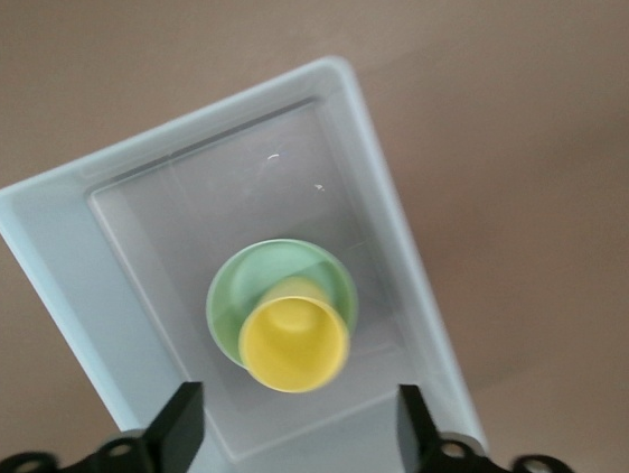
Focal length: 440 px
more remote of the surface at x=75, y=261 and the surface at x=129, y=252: the surface at x=129, y=252
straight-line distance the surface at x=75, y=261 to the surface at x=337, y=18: 272 millimetres
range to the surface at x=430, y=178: 379 millimetres
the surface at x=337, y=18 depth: 344 millimetres
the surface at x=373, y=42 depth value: 350 millimetres
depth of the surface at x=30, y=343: 393 millimetres
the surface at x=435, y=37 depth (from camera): 352 millimetres
